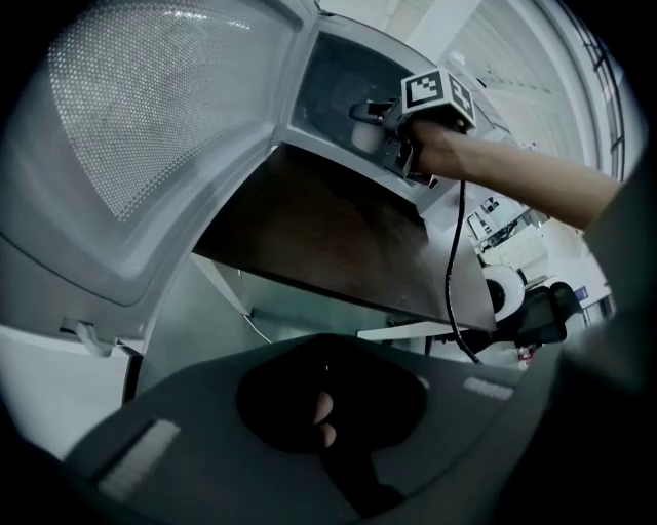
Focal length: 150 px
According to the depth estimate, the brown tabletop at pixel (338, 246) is nineteen centimetres from the camera.
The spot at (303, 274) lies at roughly sixteen centimetres from the camera.
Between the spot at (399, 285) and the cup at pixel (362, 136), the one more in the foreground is the spot at (399, 285).
